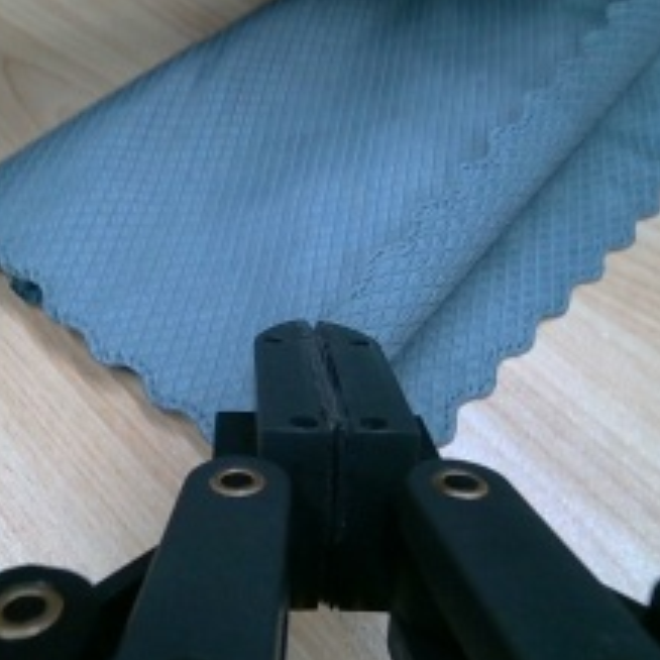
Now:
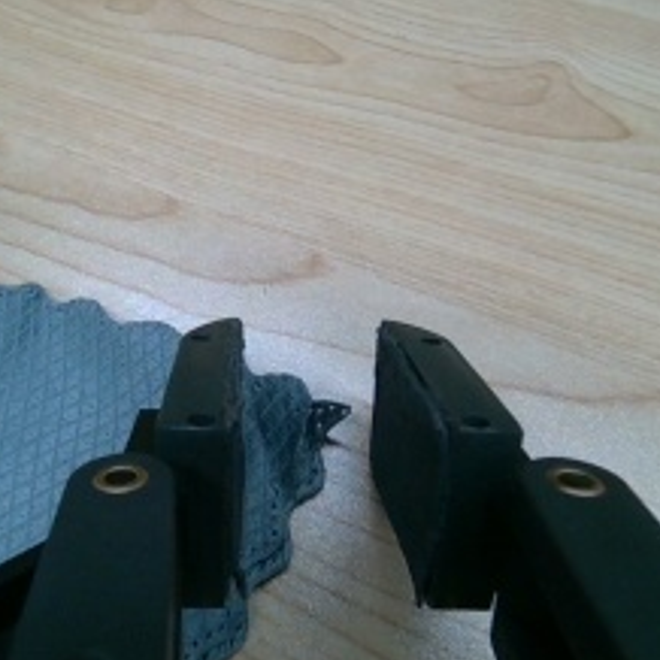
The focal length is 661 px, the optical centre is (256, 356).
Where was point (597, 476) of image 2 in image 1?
on the gripper
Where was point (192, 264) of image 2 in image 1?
out of view
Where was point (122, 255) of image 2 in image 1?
out of view
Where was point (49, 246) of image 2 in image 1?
out of view
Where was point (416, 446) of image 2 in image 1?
on the gripper
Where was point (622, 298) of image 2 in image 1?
out of view
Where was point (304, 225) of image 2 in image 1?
out of view
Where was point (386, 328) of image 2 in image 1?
on the gripper
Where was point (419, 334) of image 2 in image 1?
on the gripper
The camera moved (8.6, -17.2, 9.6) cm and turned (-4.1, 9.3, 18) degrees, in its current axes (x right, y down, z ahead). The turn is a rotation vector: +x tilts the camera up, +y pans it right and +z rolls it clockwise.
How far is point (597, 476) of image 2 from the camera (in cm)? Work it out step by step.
Same point in image 1: it moves with the camera, so can't triangulate
Depth ≈ 6.9 cm
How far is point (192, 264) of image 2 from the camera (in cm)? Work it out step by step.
Same point in image 1: out of view, so can't triangulate
Depth ≈ 13.1 cm
